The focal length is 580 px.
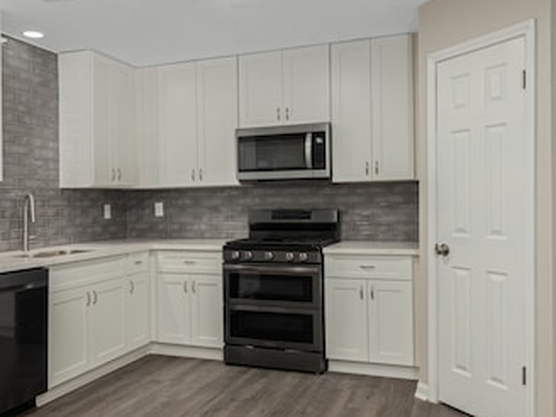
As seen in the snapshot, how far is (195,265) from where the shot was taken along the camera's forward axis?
179 inches

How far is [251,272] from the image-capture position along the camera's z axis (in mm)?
4284

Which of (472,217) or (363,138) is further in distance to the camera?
(363,138)

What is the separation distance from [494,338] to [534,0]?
1735 millimetres

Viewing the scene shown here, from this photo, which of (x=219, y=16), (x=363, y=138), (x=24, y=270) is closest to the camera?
(x=24, y=270)

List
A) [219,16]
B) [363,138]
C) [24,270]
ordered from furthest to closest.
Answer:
[363,138] → [219,16] → [24,270]

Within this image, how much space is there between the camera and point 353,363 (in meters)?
4.17

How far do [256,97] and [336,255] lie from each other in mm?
1474

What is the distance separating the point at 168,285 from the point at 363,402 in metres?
1.83

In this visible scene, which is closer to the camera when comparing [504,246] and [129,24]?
[504,246]

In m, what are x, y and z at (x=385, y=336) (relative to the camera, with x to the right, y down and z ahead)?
(0.74, 0.89, 4.07)

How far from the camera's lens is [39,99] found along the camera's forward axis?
4207mm

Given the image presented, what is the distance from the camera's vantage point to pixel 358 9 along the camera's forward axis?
3.70 metres

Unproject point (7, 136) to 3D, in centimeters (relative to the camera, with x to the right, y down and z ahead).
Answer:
(-186, -50, 385)

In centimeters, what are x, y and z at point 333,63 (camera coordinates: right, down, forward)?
(41, -111, 449)

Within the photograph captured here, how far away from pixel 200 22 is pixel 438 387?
2.77 metres

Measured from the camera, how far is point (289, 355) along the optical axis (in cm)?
421

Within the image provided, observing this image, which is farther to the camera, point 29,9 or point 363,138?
point 363,138

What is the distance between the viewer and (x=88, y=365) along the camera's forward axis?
379 cm

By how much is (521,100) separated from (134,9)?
225 centimetres

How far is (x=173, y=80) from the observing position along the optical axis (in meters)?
4.95

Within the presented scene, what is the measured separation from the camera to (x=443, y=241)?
11.7 feet

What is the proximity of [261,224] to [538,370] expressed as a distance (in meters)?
2.50
